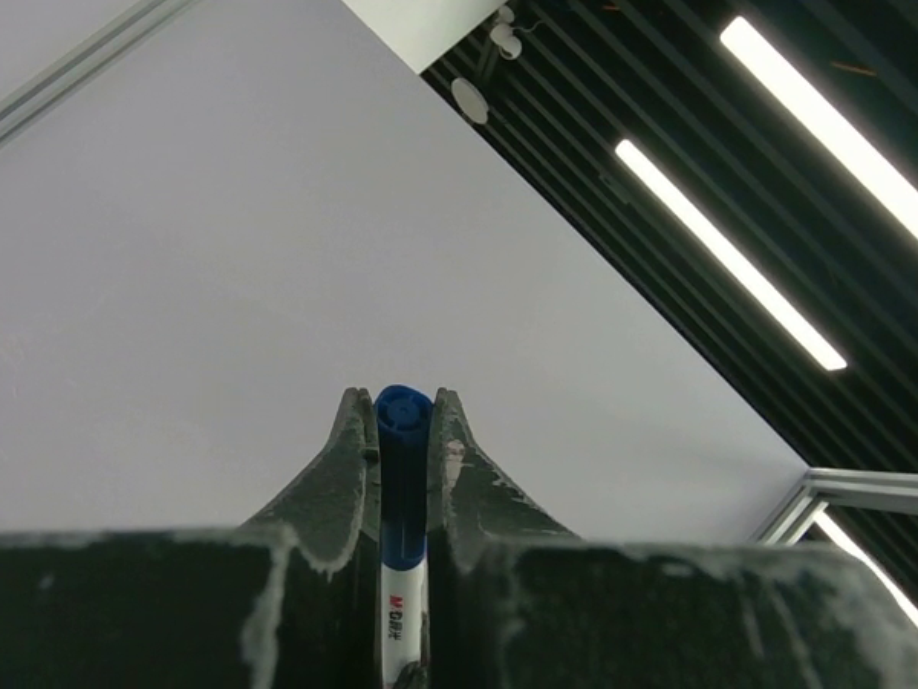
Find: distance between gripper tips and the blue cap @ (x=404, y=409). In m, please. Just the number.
0.023
